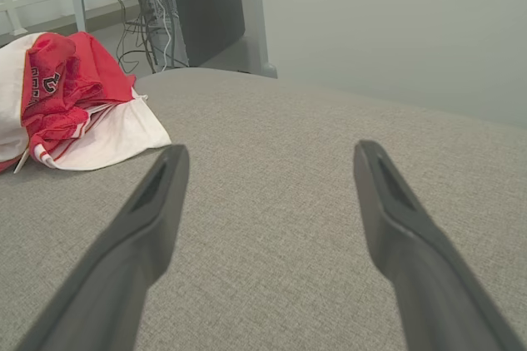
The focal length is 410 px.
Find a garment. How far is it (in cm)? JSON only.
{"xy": [56, 109], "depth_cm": 40.9}
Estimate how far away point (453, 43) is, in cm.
69.5
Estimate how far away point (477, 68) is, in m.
0.686
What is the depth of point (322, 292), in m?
0.240
